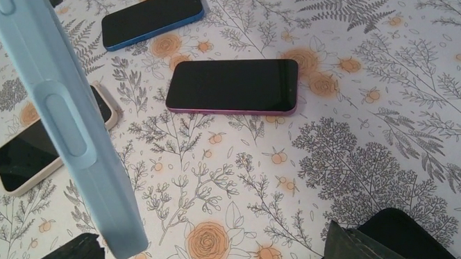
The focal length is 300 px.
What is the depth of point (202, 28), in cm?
39.6
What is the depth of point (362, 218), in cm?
25.7
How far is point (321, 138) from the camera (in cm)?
29.6
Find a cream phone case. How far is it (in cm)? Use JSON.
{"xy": [39, 176], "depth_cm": 33.3}
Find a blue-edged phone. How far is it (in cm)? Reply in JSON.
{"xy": [162, 14], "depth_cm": 41.2}
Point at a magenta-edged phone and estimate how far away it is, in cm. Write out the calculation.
Pixel: (230, 87)
Edges: (169, 87), (296, 87)
Span in the image = 296 - 169 = 127 px
True span: about 14.5 cm
Depth = focal length * true span / span in the image = 300 * 14.5 / 127 = 34.3 cm
